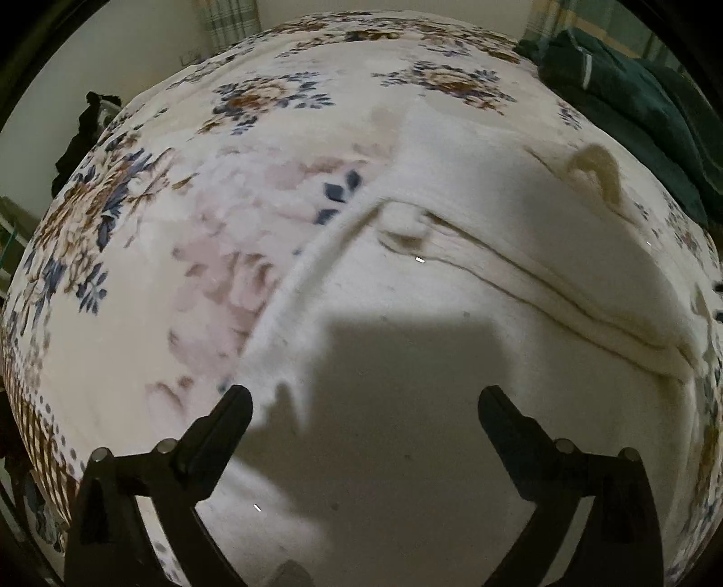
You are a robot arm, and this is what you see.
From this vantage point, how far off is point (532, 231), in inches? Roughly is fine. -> 7 in
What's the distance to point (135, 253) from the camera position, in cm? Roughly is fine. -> 18 cm
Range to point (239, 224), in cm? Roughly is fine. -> 19 cm
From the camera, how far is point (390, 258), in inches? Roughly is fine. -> 7 in
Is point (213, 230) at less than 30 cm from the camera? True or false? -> True
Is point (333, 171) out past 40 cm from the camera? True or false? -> False
